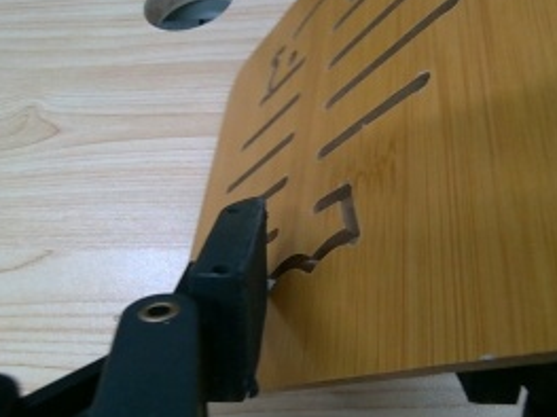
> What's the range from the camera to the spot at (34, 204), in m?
The depth is 0.199 metres.
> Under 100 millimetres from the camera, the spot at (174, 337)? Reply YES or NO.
YES.
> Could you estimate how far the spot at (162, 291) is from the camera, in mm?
It's about 167 millimetres away.
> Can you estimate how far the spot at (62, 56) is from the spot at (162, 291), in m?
About 0.153 metres.
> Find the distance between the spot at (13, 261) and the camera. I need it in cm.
The camera is 18.6 centimetres from the spot at (13, 261).
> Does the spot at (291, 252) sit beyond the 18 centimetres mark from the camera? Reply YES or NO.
NO.
